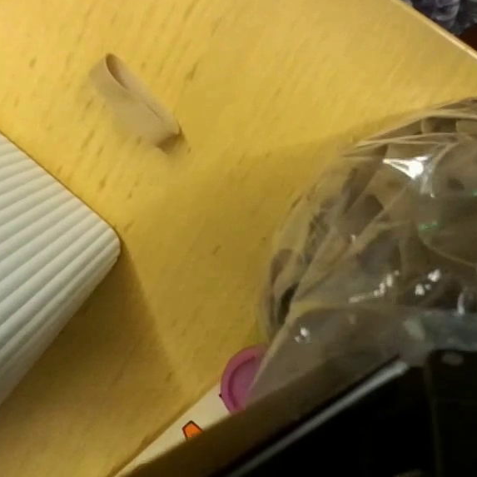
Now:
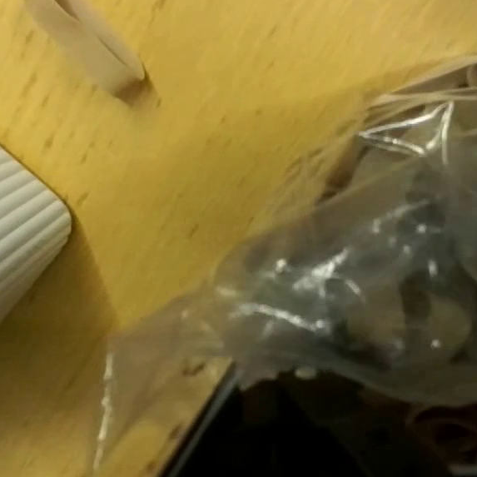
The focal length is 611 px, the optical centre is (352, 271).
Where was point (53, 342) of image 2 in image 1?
[102, 344]
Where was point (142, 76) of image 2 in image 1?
[177, 131]
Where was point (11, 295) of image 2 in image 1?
[79, 301]
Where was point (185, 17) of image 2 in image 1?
[209, 85]
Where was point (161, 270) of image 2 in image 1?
[191, 281]
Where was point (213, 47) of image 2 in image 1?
[231, 107]
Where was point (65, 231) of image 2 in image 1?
[116, 252]
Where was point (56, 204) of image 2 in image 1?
[108, 231]
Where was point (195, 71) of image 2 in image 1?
[217, 125]
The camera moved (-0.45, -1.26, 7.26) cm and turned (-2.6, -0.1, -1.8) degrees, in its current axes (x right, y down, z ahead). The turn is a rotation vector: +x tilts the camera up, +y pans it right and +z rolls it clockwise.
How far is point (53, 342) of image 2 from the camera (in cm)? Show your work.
Same point in image 1: (102, 344)
Lens distortion: small
Without the rotation = (102, 344) rotated by (2.6, 0.1, 1.8) degrees = (103, 308)
Disparity in x = 103 - 53 = 50 px
Pixels from centre = 103 - 352 = -249 px
Depth = (focal length × move right - pixels from centre × move ahead) / disparity = (611 × (-0.45) - (-249) × 7.26) / 50 = (-274.95 - (-1807.74)) / 50 = 1532.79 / 50 = 30.7 cm
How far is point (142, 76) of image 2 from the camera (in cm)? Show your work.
Same point in image 1: (177, 131)
Lens distortion: small
Without the rotation = (177, 131) rotated by (2.6, 0.1, 1.8) degrees = (181, 96)
Disparity in x = 181 - 142 = 39 px
Pixels from centre = 181 - 352 = -171 px
Depth = (focal length × move right - pixels from centre × move ahead) / disparity = (611 × (-0.45) - (-171) × 7.26) / 39 = (-274.95 - (-1241.46)) / 39 = 966.51 / 39 = 24.8 cm
